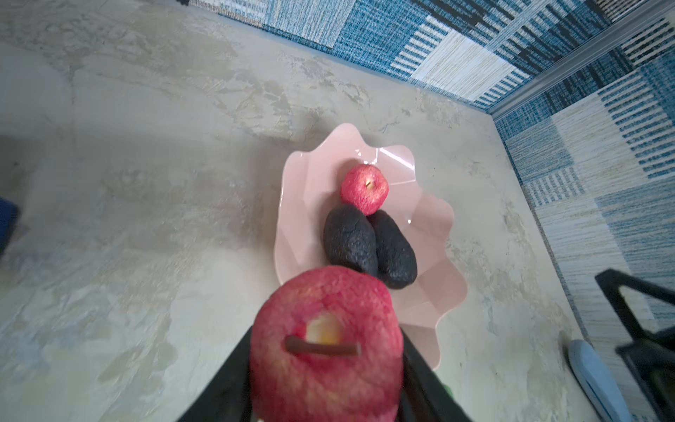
<question>From the camera, how far is the red apple located at (325, 343)?
A: 4.6 cm B: 6.9 cm</question>
<answer>B</answer>
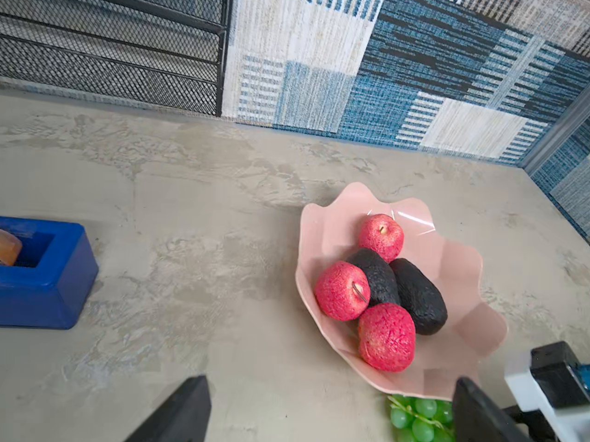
<question>From the camera, how far is the spot at (35, 217)?
A: 84.4 cm B: 34.8 cm C: 131.4 cm D: 54.2 cm</question>
<answer>B</answer>
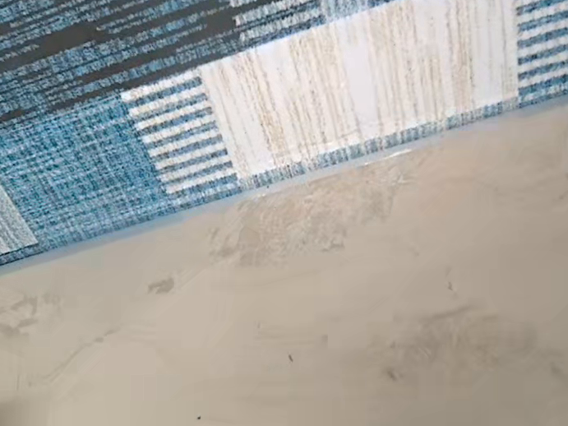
<question>From the camera, how far is the wall located at (155, 15)?
A: 42.3 cm B: 21.5 cm</question>
<answer>A</answer>
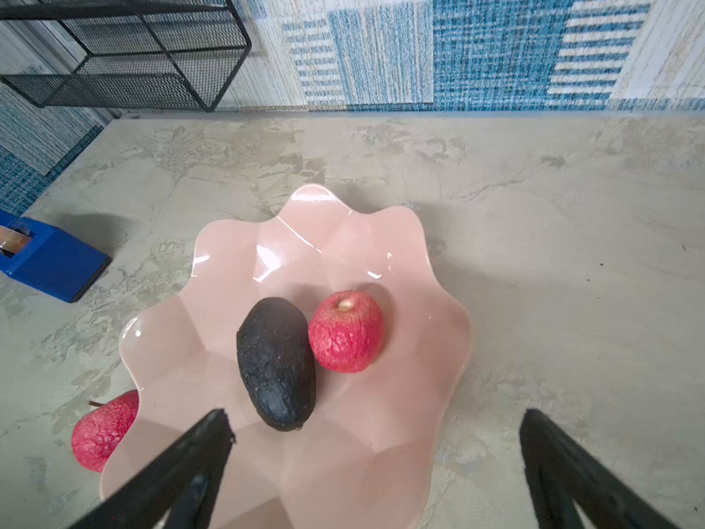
<question>From the camera, how far is the dark avocado located at (275, 362)?
A: 21.0 cm B: 9.7 cm</question>
<answer>A</answer>
